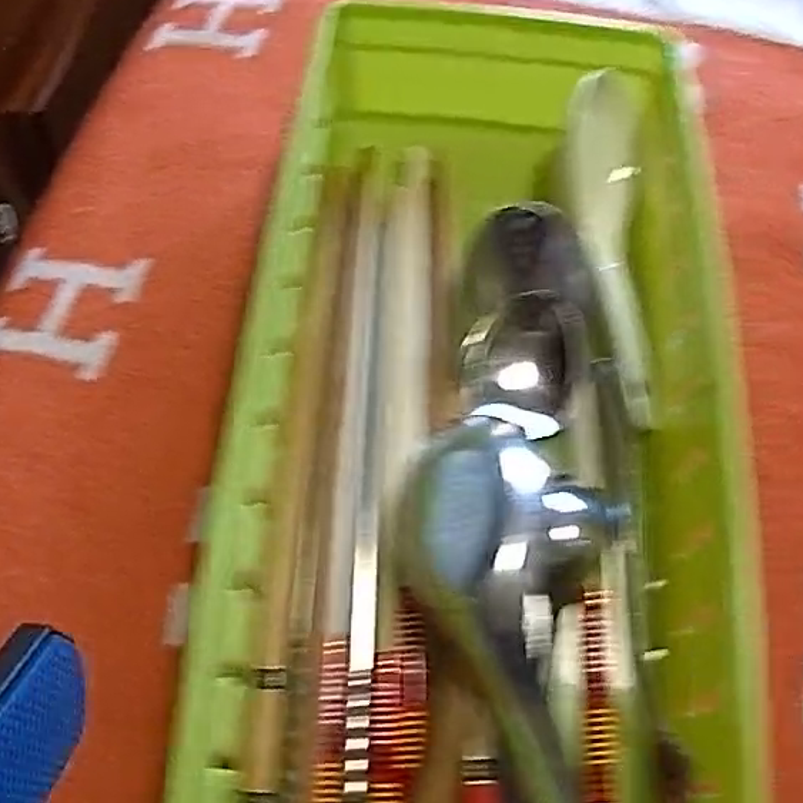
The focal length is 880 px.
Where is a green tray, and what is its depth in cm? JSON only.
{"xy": [475, 89], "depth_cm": 29.1}
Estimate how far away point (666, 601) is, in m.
0.213
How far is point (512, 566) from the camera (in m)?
0.191
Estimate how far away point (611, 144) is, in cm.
27.3
